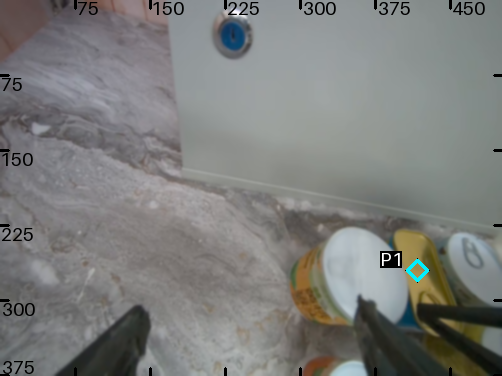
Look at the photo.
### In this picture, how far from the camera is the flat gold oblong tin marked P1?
232 millimeters

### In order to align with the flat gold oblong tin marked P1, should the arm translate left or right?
right

